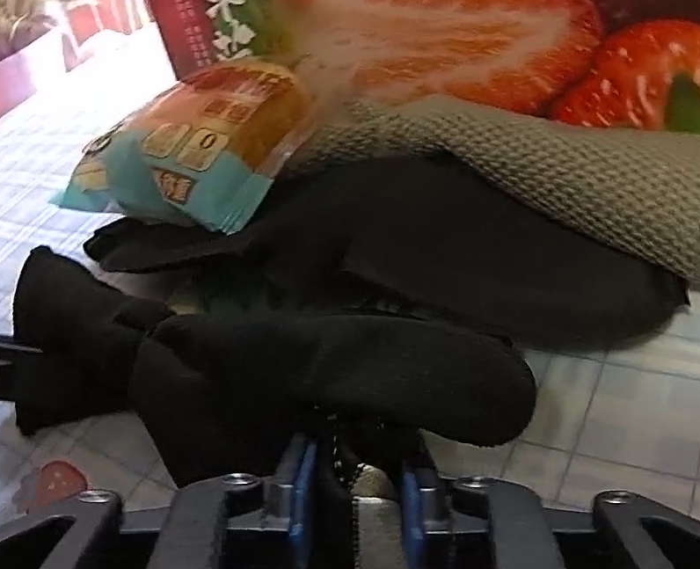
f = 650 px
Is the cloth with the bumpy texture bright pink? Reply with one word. No
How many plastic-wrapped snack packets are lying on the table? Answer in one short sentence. There is one plastic-wrapped snack packet.
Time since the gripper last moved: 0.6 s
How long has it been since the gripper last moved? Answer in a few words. 0.6 seconds
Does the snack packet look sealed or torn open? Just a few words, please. It looks sealed.
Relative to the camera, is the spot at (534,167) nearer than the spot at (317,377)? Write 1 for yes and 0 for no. 0
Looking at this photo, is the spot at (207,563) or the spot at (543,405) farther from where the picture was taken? the spot at (543,405)
